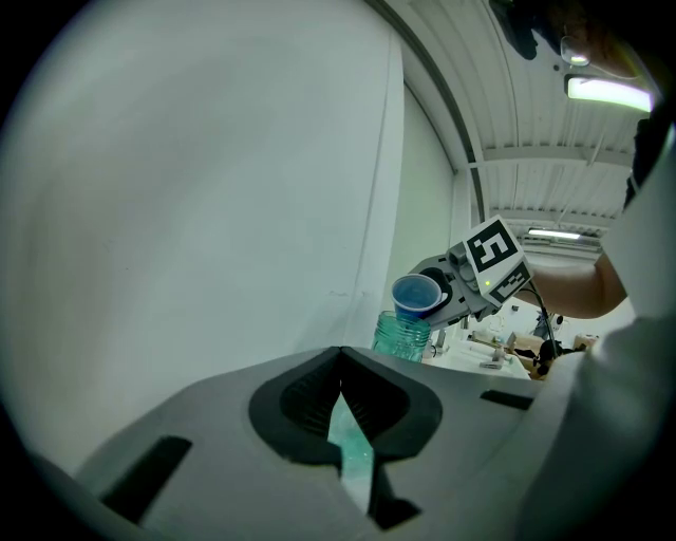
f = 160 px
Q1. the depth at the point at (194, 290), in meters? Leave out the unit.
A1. 0.132

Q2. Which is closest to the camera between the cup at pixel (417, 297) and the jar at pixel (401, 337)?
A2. jar

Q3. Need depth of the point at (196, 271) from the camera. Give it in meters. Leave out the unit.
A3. 0.132

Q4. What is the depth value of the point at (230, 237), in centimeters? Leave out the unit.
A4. 15.2

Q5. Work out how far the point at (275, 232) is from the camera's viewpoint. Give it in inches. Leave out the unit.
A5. 7.2

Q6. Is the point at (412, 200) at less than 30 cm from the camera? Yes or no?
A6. no

